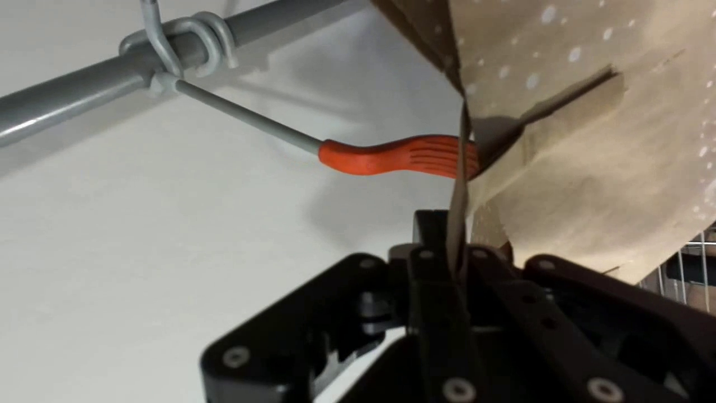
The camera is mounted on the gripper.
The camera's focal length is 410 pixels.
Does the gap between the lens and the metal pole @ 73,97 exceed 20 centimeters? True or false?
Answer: true
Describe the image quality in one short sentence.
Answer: The image is slightly soft and grainy, with the gripper in the foreground dark and blurry.
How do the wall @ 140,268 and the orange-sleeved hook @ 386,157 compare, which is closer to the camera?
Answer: orange-sleeved hook
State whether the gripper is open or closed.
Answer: Closed, or nearly so
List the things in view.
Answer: Grey rail, orange-tipped hook, brown paper with white dots, black gripper, pale wall, wire rack
